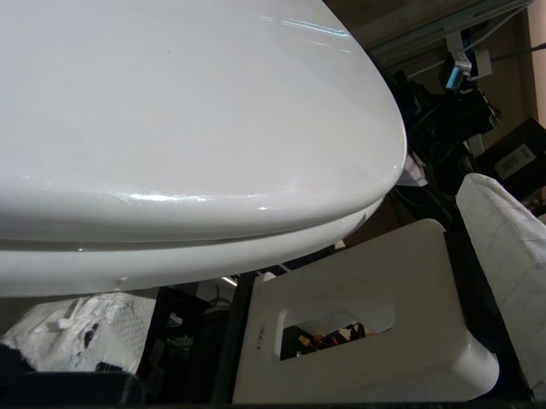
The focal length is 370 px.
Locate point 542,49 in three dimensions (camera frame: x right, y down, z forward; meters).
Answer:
(0.950, -0.550, 1.276)

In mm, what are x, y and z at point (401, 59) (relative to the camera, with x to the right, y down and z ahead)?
(402, -456, 1150)

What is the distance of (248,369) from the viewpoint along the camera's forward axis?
0.389 m

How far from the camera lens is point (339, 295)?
1.230 feet

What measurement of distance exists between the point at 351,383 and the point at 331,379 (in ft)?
0.073

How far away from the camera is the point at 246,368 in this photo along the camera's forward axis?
390mm

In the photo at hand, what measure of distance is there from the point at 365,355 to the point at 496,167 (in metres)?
0.890

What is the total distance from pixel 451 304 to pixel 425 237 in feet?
0.229

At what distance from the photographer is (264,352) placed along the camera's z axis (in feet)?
1.281

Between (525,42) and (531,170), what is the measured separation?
2.118 ft

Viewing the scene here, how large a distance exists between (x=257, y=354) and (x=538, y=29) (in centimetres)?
146.2

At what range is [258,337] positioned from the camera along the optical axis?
40.8 centimetres

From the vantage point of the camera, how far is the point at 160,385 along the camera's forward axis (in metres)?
0.550

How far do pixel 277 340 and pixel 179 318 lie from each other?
0.985 ft

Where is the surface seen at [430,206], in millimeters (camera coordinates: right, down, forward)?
(268, 3, 626)

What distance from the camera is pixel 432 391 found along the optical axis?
0.893 ft

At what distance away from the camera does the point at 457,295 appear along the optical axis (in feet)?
0.916

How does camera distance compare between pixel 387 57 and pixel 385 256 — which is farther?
pixel 387 57

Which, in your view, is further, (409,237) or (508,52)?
(508,52)

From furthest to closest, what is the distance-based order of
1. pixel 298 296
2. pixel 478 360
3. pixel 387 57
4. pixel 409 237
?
pixel 387 57
pixel 298 296
pixel 409 237
pixel 478 360

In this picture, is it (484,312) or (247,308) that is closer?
(484,312)

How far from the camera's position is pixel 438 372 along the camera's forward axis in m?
0.261

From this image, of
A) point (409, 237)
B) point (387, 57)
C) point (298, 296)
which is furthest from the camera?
point (387, 57)
